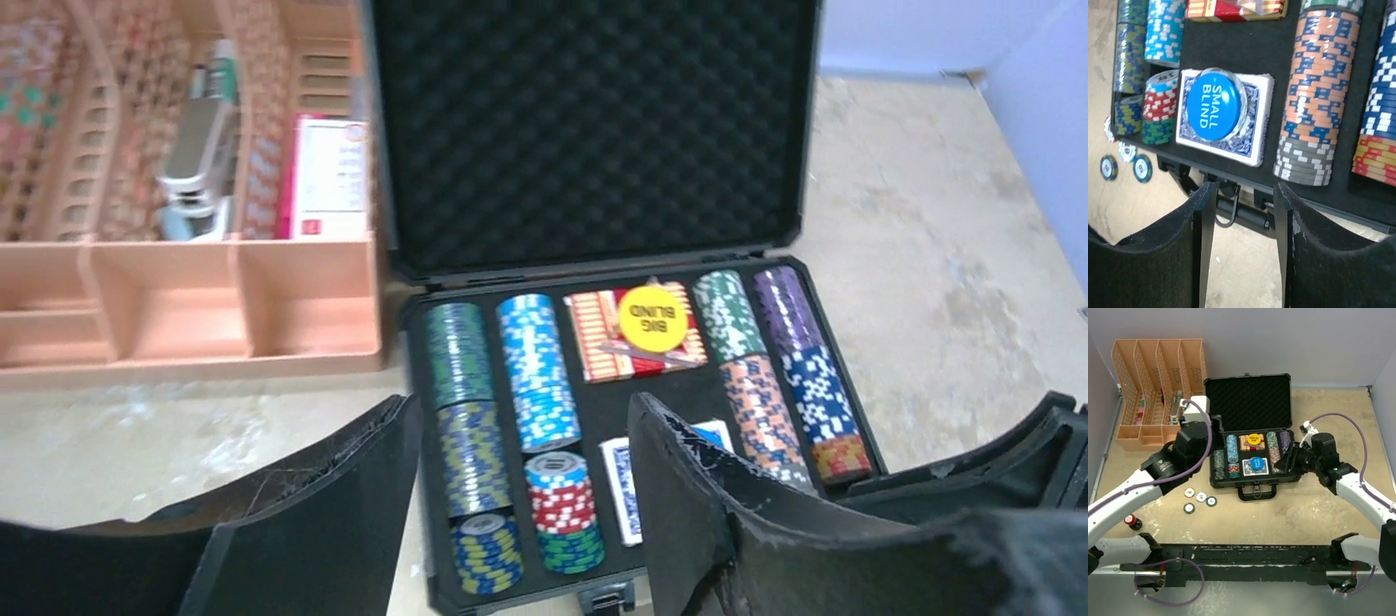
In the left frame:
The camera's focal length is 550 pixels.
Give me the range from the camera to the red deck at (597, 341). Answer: approximately 0.389m
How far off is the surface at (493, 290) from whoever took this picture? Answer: approximately 0.396m
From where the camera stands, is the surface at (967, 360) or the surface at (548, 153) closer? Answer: the surface at (548, 153)
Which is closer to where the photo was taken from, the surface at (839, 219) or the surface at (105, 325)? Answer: the surface at (105, 325)
